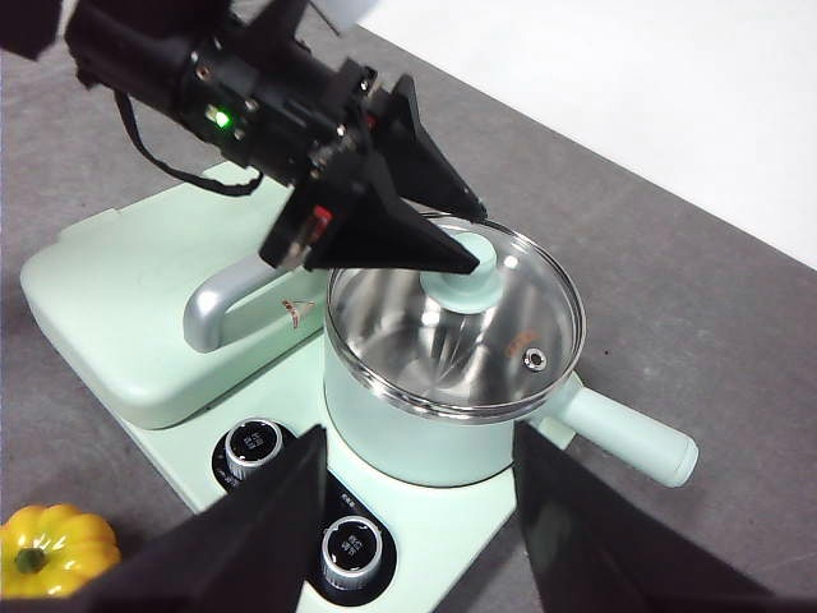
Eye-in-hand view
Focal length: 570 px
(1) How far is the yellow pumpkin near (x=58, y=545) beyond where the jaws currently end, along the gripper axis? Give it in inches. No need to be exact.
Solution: around 6 in
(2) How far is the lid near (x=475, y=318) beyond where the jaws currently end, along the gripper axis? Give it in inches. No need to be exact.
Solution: around 8 in
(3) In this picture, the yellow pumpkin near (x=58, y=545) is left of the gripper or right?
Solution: left
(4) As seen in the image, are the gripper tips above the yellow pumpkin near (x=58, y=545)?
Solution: yes
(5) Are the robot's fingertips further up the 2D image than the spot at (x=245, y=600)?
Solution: yes
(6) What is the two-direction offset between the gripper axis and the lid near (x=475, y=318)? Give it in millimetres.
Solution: right 32 mm, down 56 mm
